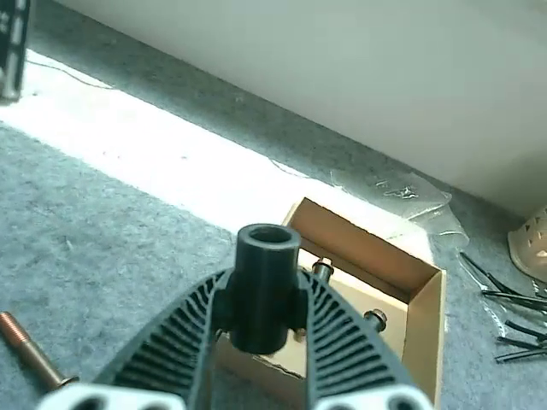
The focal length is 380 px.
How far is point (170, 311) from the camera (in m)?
0.100
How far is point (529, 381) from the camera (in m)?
0.365
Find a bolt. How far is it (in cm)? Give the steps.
Location: (29, 351)
Edges: (22, 362), (37, 346)
Apparent span = √((37 - 22)² + (362 - 346)²) = 22 px
Real span ≈ 1.3 cm
Depth = focal length × real span / apparent span = 380 × 1.3 / 22 = 22.5 cm
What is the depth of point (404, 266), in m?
0.359
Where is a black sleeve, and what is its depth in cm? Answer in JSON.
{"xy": [266, 286], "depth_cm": 10.9}
